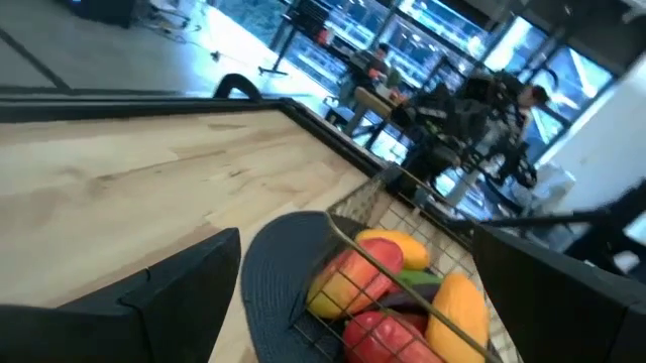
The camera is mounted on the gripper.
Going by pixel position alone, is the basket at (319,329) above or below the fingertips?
Below
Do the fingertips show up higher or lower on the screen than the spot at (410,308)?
Higher
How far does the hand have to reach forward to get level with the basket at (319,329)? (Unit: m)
0.162 meters
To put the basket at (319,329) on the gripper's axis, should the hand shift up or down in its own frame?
Down
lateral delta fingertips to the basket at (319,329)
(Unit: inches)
Left: 0.7 inches
